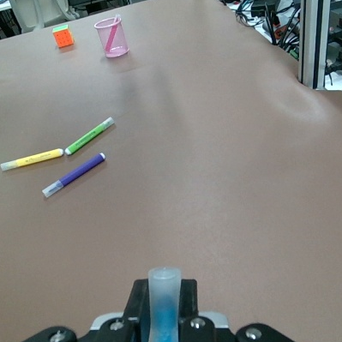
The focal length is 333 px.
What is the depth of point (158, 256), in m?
0.453
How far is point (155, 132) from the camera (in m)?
0.694
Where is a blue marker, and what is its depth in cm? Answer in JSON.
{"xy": [164, 317], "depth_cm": 14.6}
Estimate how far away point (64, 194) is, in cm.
59.2
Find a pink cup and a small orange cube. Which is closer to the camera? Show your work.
Pink cup: pixel (111, 37), depth: about 105.4 cm
Small orange cube: pixel (63, 35), depth: about 127.7 cm
Depths: 105.4 < 127.7
Closer: pink cup
